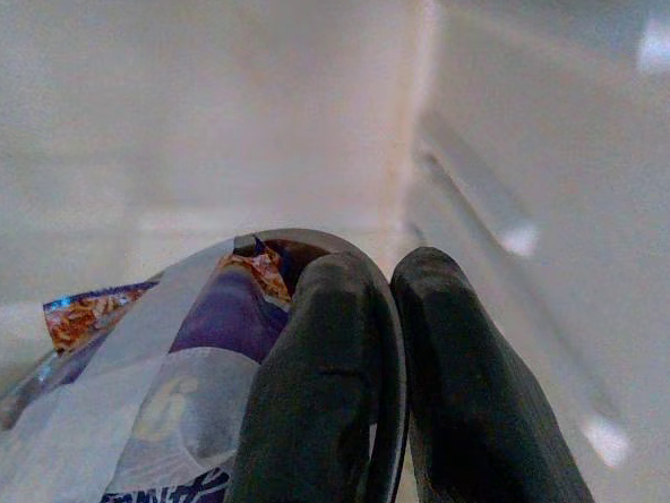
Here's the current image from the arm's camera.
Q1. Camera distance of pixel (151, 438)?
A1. 90 millimeters

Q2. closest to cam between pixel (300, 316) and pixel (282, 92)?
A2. pixel (300, 316)

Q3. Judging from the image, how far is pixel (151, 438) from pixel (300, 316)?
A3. 45 millimeters

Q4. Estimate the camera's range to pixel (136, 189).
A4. 318 millimeters

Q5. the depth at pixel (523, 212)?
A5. 184 millimeters

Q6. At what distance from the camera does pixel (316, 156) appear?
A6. 316 millimeters

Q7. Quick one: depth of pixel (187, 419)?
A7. 90 millimeters

